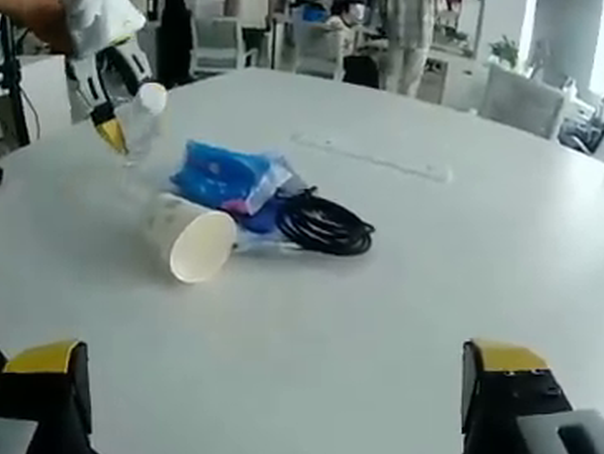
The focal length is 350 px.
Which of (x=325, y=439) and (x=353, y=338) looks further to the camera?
(x=353, y=338)

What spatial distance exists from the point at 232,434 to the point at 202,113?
0.67 meters

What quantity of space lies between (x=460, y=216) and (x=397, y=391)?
1.015 ft

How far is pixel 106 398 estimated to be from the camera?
0.679ft

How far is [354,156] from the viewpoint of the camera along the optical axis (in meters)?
0.60

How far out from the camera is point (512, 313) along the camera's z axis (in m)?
0.32

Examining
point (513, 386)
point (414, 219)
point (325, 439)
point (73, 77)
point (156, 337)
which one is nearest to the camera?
point (513, 386)

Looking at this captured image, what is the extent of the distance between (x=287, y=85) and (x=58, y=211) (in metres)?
0.80

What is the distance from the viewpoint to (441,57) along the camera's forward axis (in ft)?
8.56

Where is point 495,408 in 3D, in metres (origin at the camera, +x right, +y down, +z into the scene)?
(0.048, 0.045, 0.069)

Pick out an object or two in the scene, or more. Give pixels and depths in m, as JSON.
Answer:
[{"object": "white paper cup", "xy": [189, 239], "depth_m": 0.300}, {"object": "bottle", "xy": [136, 113], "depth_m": 0.334}, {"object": "round white tabletop", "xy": [434, 285], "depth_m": 0.352}]

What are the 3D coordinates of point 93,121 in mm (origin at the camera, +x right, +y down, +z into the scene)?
(-229, -113, 324)

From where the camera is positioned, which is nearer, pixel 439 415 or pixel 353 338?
pixel 439 415

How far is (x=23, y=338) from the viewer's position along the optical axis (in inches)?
8.83

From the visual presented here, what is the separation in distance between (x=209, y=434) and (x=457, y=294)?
10.75 inches

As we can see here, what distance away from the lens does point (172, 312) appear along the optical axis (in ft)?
0.94

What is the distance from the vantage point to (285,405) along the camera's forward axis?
231 mm

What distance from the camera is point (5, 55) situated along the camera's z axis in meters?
0.57
